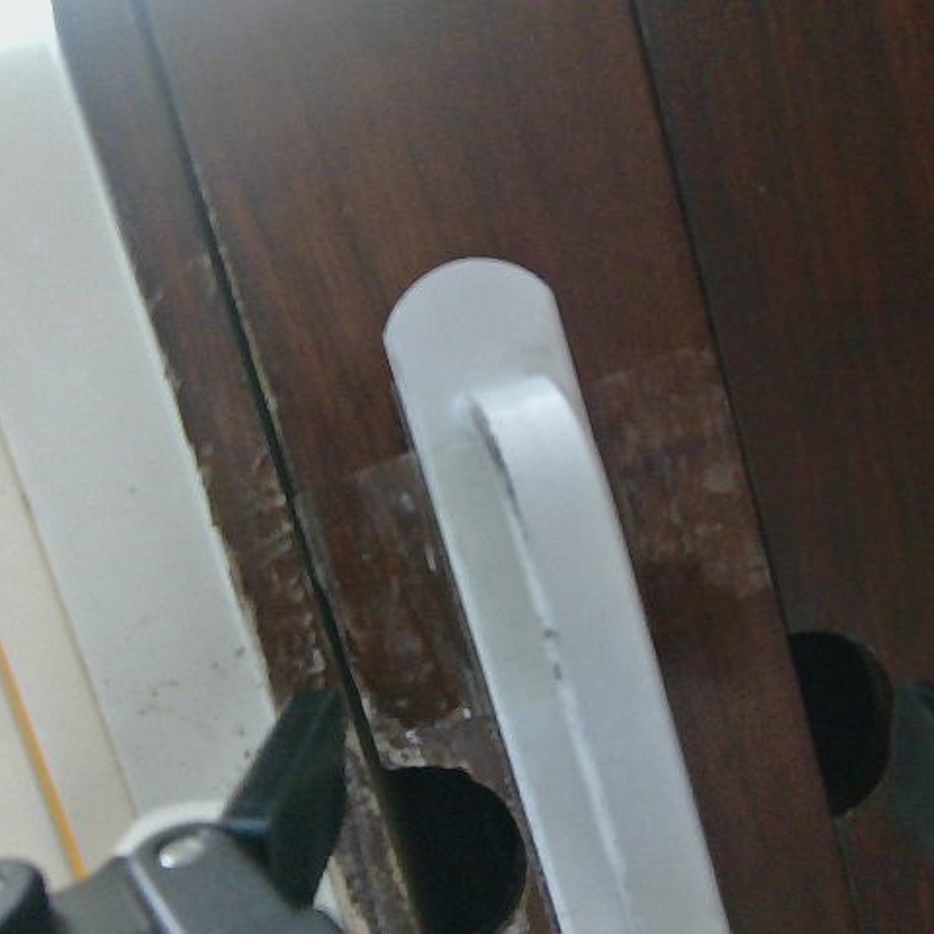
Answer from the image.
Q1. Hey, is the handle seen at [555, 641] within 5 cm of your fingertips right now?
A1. Yes

